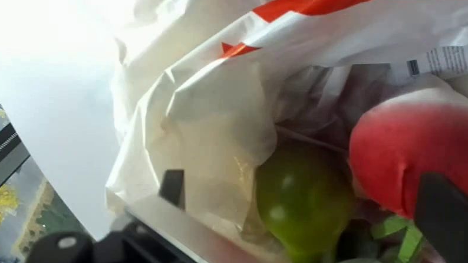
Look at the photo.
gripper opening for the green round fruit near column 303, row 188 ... 62 mm.
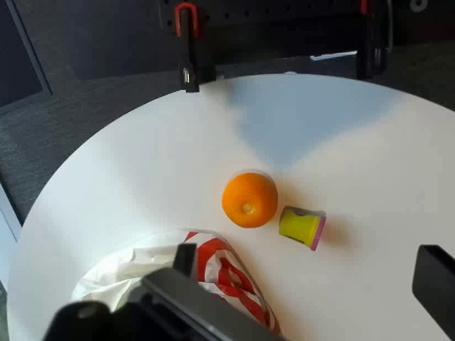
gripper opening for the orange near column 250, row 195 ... 75 mm.
